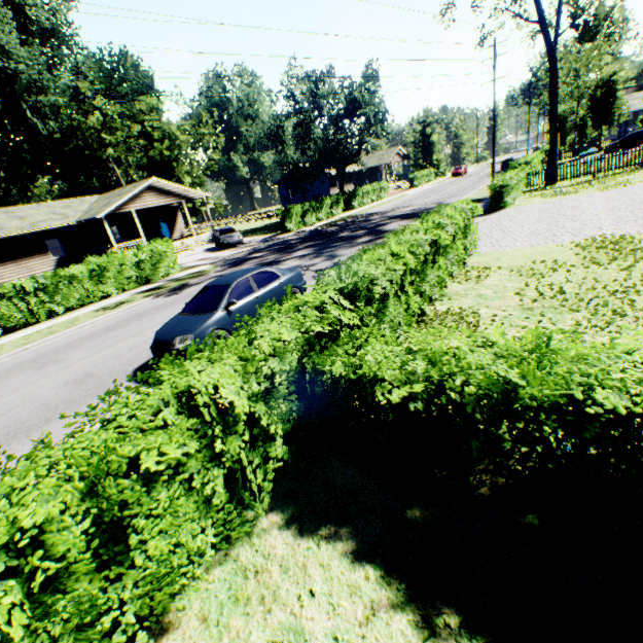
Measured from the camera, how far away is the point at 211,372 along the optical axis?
3.46m

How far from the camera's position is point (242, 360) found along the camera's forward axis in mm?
3692

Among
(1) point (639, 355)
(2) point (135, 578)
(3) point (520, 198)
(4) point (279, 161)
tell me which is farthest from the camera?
(4) point (279, 161)

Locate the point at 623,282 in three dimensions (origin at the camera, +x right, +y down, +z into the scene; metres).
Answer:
(6.50, -0.85, 7.03)

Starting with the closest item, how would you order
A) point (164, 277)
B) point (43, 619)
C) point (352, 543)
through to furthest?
1. point (43, 619)
2. point (352, 543)
3. point (164, 277)

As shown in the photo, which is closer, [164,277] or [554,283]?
[554,283]

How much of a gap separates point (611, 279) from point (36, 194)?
8995 cm

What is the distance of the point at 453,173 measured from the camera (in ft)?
188

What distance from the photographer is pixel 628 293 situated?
6.55 meters

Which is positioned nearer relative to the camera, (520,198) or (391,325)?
(391,325)

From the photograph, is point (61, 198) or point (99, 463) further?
point (61, 198)

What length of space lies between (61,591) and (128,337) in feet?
32.7

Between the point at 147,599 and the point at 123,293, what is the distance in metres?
18.4

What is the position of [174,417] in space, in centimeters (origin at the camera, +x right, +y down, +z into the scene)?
(-138, 89, 311)

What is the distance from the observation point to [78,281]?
16.8 meters

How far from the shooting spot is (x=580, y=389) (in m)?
2.65

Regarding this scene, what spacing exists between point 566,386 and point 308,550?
3057mm

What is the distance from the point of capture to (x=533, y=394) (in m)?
2.83

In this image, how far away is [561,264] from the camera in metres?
8.50

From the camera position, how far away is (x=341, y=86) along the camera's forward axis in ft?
105

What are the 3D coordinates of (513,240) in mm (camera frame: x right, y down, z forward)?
(7426, -3159, 12655)

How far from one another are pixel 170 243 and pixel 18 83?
27.8 m

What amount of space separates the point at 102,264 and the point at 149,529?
18.4m
